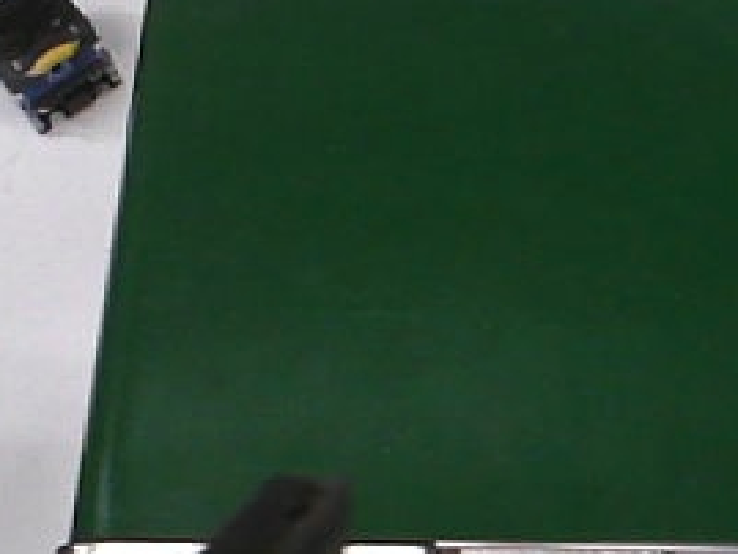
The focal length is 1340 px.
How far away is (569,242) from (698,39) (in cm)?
6.4

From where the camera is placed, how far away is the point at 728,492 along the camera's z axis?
28.5 cm

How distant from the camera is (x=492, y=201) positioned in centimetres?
31.6

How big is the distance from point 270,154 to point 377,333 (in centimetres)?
5.2

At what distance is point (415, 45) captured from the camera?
333 mm

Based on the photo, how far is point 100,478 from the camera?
11.84 inches

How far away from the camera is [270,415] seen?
0.302 m

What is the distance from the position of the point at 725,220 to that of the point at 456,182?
0.211 feet

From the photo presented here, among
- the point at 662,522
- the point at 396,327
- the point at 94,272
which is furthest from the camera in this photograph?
the point at 94,272

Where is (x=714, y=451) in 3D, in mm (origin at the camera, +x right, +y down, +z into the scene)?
(75, 38, 289)

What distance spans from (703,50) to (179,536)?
16.7 centimetres

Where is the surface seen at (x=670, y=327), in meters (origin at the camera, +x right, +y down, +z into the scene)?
(0.068, 0.012, 0.300)

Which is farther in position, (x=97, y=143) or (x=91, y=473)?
(x=97, y=143)

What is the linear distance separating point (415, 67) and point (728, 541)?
136 mm

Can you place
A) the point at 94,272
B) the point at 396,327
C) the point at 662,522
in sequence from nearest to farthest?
the point at 662,522
the point at 396,327
the point at 94,272

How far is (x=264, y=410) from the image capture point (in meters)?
0.303

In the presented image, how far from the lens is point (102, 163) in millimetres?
409

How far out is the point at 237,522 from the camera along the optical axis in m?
0.110

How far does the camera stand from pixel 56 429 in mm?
381

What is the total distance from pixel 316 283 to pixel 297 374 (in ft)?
0.072

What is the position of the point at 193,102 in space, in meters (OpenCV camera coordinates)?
(-0.042, -0.042, 0.333)
